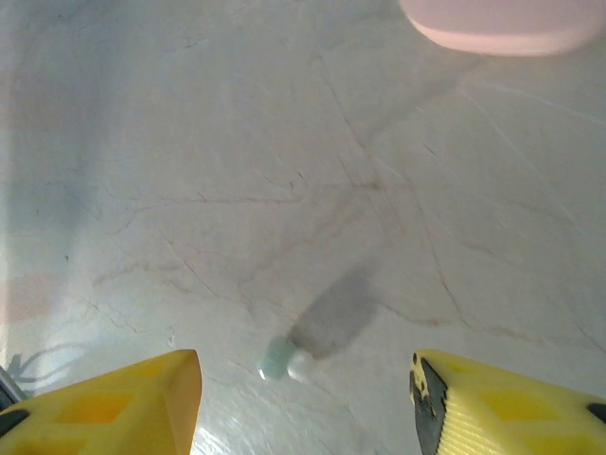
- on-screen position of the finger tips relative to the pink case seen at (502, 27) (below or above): below
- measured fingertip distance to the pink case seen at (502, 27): 9.8 cm
